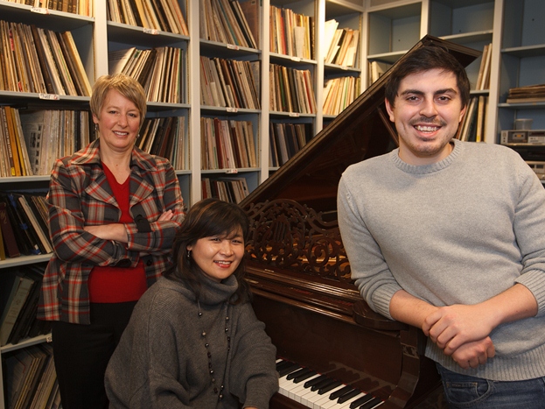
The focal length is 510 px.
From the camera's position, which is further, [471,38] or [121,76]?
[471,38]

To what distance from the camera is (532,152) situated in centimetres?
340

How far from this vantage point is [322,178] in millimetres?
2105

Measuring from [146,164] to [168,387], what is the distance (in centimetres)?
90

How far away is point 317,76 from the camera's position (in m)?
3.78

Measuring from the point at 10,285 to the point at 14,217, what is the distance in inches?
13.2

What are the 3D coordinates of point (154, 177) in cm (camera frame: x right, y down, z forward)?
(-45, -10, 195)

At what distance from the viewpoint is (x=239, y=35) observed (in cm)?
321

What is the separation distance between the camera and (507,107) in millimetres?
3591

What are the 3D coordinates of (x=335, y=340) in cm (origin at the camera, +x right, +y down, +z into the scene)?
(18, 39, 146)

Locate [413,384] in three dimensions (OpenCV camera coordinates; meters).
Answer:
(0.35, 0.44, 1.24)

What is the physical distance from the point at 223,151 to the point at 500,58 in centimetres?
202

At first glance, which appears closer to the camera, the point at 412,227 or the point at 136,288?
the point at 412,227

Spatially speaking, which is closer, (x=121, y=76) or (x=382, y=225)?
(x=382, y=225)

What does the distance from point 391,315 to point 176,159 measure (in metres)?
1.97

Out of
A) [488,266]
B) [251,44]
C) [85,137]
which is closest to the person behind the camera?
[488,266]

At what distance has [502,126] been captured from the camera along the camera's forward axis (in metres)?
3.61

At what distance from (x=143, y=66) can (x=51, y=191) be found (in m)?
1.20

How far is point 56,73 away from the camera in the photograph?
7.98 ft

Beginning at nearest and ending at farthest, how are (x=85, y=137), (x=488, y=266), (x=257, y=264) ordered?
(x=488, y=266) < (x=257, y=264) < (x=85, y=137)

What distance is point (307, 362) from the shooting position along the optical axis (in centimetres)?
154

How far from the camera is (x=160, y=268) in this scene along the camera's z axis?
1.93 meters

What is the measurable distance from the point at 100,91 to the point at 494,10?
112 inches
